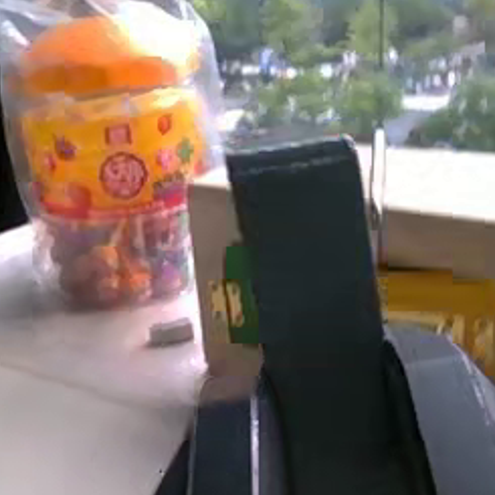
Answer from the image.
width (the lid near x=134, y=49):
0.05 metres
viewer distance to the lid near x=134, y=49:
0.54 metres
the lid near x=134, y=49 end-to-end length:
0.12 metres
